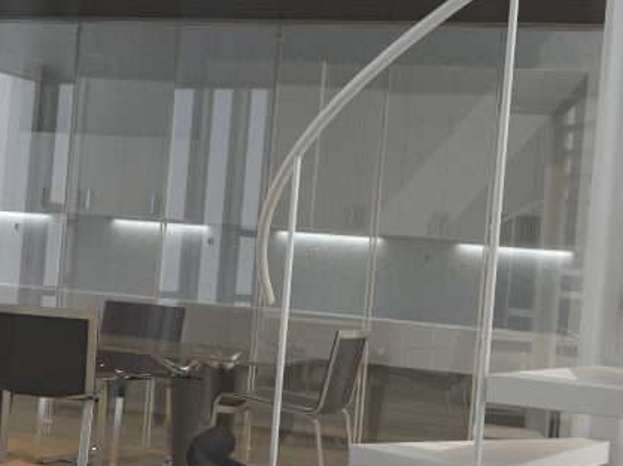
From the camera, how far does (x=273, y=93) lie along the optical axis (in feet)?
26.6

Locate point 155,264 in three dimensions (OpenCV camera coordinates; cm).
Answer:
(-98, 20, 828)

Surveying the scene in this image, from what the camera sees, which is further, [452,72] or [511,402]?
[452,72]

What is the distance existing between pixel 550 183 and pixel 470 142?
1.68 ft

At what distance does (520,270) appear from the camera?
25.3ft

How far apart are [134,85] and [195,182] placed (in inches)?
29.5

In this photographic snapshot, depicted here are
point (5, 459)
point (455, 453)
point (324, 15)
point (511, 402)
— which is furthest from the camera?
point (324, 15)

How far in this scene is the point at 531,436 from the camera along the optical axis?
25.2 feet

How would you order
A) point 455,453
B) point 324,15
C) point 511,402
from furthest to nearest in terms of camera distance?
point 324,15 → point 455,453 → point 511,402

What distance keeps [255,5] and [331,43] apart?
0.61 m

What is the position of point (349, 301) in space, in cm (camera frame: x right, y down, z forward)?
(22, 41, 797)

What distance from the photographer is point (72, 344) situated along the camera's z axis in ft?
19.9

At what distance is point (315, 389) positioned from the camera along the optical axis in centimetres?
798

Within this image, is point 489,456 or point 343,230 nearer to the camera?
point 489,456

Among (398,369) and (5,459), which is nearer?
(5,459)

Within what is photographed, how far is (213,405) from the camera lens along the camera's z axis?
21.2 feet

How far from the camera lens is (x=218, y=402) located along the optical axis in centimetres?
650

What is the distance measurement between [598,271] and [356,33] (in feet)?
15.0

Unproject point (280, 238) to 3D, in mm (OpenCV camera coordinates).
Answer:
(-189, 37, 8053)

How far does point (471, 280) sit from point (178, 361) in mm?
1869

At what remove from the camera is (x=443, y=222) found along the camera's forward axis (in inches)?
309

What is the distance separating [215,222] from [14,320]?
7.63 feet

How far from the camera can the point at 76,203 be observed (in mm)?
8372
